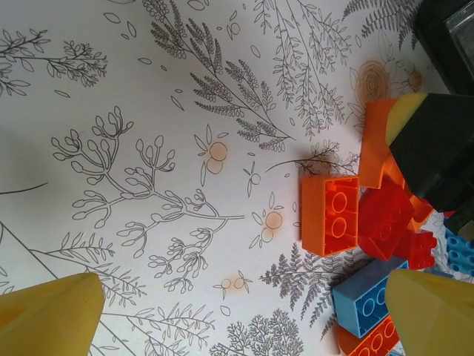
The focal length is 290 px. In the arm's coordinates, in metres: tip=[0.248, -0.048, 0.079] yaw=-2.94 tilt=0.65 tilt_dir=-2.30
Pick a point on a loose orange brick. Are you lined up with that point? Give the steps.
Loose orange brick: at (329, 215)
Where the gripper would land if lowered straight down: (177, 236)
Gap right in the image ≈ 0.094 m
Gap up in the image ≈ 0.002 m
Image right, in the arm's axes = (cos(yaw), sin(yaw)) = (cos(-2.94), sin(-2.94)) = (-0.980, -0.200)
Image up, in the arm's axes = (-sin(yaw), cos(yaw)) = (0.200, -0.980)
Move = gap right * image right + gap up * image up = 0.094 * (-0.980, -0.200) + 0.002 * (0.200, -0.980) = (-0.092, -0.021) m
New position = tip + move = (0.248, -0.048) + (-0.092, -0.021) = (0.156, -0.069) m
Length of the move = sqrt((-0.092)^2 + (-0.021)^2) = 0.094 m
Lined up (within 0.02 m)? 0.094 >= 0.02, so no
